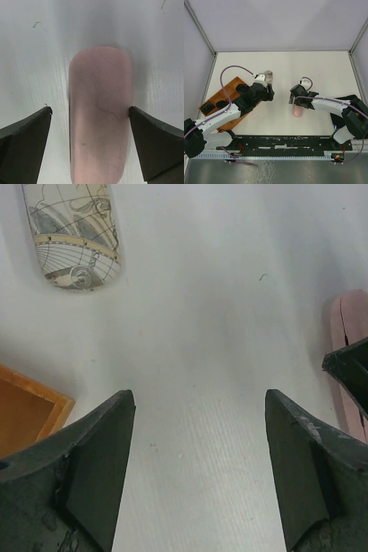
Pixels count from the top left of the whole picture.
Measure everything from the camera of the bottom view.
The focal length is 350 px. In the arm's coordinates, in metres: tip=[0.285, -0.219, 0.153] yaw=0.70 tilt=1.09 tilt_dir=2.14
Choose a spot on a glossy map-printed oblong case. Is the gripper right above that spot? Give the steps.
Glossy map-printed oblong case: at (68, 214)
Spot straight below the gripper: (158, 409)
Error right in the picture ≈ -0.071 m
Error up in the picture ≈ 0.136 m
Picture right, in the arm's axes = (cos(yaw), sin(yaw)) = (cos(0.70), sin(0.70)) = (0.765, 0.644)
Picture up, in the arm's axes = (-sin(yaw), cos(yaw)) = (-0.644, 0.765)
Move = error right · picture right + error up · picture up = -0.071 · (0.765, 0.644) + 0.136 · (-0.644, 0.765) = (-0.142, 0.058) m
Target = tip + move = (0.285, -0.219) + (-0.142, 0.058) = (0.143, -0.161) m
Distance to move = √((-0.142)² + 0.058²) = 0.153 m
Lined up (within 0.02 m)? 0.153 ≥ 0.02, so no
